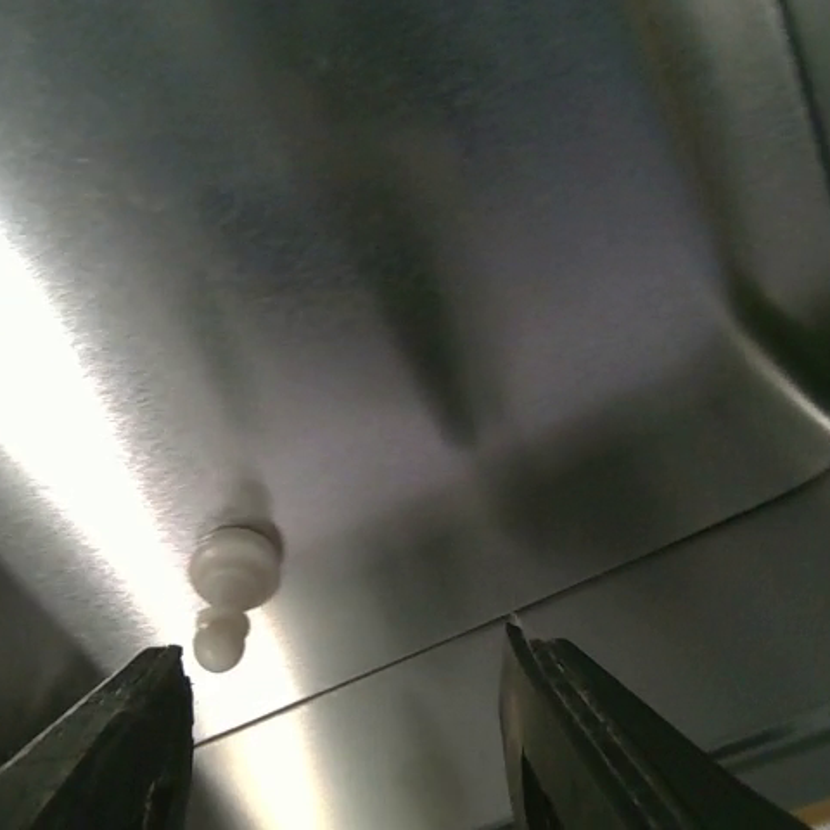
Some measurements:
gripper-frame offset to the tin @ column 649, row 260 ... Right 43 millimetres, up 46 millimetres, forward 41 millimetres.
